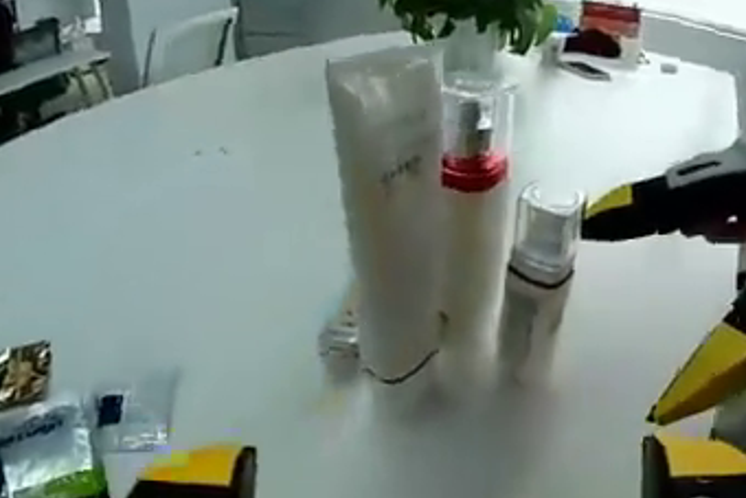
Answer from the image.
Planning a pinch grasp on the small bottle near column 549, row 218: how wide is it? Reply in plain English.
The small bottle near column 549, row 218 is roughly 3.0 cm across.
Which sits in front relative to the camera, the white tube near column 382, row 93 or the small bottle near column 549, row 218? Reply in plain English.
Between the small bottle near column 549, row 218 and the white tube near column 382, row 93, the nearer to the camera turns out to be the white tube.
